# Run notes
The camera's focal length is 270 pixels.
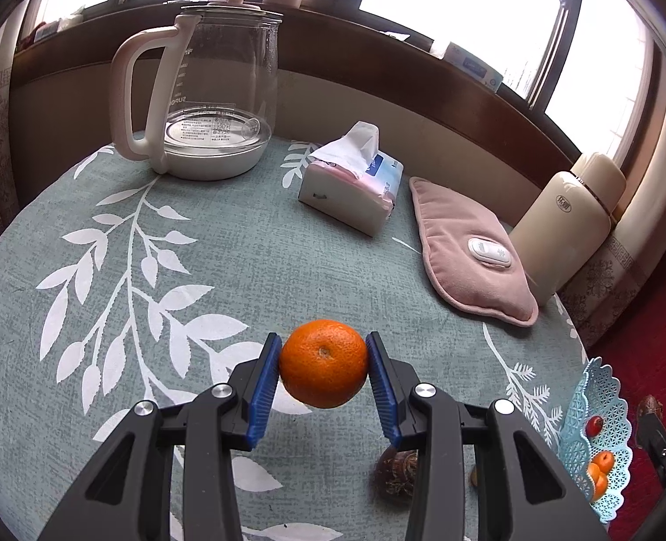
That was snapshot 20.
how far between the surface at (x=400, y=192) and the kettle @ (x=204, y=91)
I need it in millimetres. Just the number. 294
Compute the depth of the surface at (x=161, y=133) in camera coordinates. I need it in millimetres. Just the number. 199
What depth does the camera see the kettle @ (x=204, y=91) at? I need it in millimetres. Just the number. 214
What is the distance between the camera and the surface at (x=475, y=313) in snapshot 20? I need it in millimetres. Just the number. 236
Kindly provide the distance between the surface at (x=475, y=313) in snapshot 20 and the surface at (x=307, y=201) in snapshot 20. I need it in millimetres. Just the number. 203
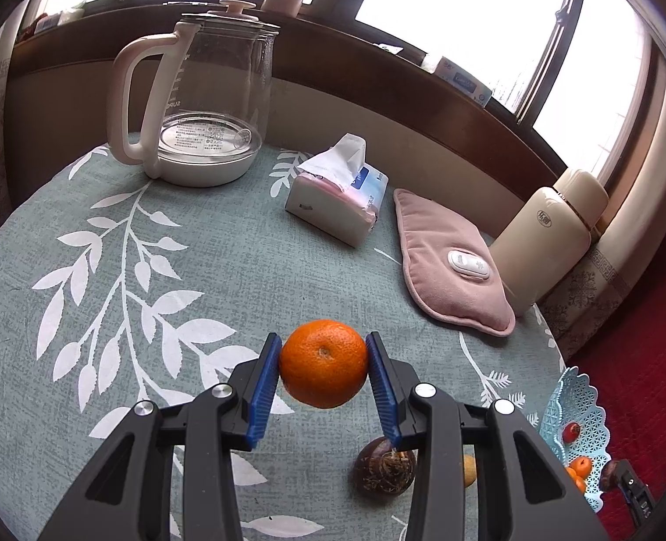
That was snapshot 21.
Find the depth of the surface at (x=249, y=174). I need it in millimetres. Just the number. 313
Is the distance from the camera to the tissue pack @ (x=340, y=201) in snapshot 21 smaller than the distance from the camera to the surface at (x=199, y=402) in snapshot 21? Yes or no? no
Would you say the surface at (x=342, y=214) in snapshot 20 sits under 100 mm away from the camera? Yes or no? no
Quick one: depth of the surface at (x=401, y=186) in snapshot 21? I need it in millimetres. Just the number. 504
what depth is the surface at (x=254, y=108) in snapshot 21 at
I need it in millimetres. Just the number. 250
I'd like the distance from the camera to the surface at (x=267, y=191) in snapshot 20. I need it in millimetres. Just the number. 270
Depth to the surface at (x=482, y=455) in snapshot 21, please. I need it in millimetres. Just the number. 60
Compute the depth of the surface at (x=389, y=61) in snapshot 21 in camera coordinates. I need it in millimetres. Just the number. 342
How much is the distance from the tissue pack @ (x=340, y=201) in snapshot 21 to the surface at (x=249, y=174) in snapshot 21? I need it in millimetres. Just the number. 133
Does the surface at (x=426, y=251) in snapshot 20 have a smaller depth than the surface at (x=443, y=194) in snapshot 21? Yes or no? yes
